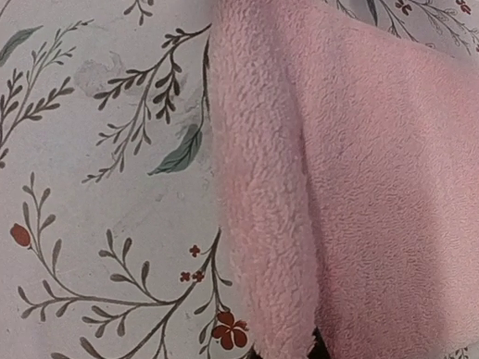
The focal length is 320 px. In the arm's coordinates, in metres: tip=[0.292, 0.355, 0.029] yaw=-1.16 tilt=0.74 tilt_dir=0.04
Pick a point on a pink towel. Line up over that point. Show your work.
Pink towel: pixel (400, 194)
Where the gripper would land: (271, 318)
Error right in the picture ≈ 0.054 m
Error up in the picture ≈ 0.049 m
Picture right, in the arm's axes = (cos(yaw), sin(yaw)) = (cos(-1.16), sin(-1.16)) = (0.399, -0.917)
Picture up, in the arm's axes = (-sin(yaw), cos(yaw)) = (0.917, 0.399)
Move = error right × picture right + error up × picture up = 0.054 × (0.399, -0.917) + 0.049 × (0.917, 0.399) = (0.066, -0.030) m
New position = tip + move = (0.292, 0.355) + (0.066, -0.030) = (0.358, 0.325) m
Length of the move = √(0.066² + (-0.030)²) = 0.072 m
Lined up before the move (within 0.02 m)? 0.072 ≥ 0.02, so no
